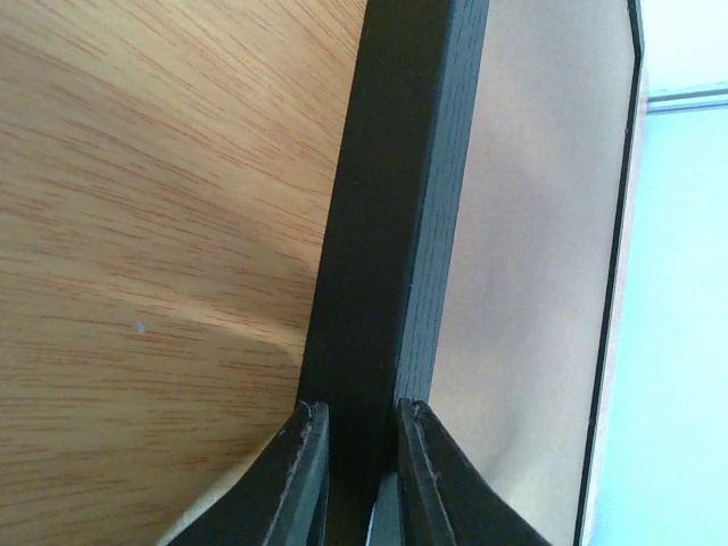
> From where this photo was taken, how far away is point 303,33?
9.6 cm
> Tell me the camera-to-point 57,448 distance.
6.4 cm
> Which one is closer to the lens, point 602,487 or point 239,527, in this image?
Point 239,527
